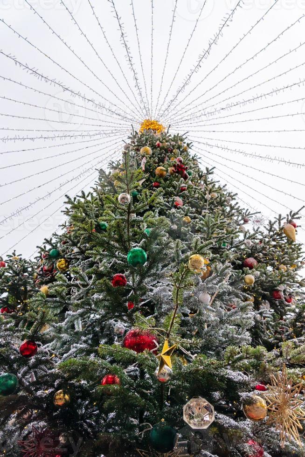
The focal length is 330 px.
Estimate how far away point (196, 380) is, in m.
1.121
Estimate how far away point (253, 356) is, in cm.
111.4
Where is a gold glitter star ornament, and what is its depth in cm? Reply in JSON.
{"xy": [166, 356], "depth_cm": 97.5}
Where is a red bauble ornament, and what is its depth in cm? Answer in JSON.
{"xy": [140, 341], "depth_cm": 126.4}
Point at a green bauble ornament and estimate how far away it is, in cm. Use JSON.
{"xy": [162, 438], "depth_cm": 101.6}
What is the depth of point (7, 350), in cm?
127.5
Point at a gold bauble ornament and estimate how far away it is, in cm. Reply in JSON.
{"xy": [255, 408], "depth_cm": 108.9}
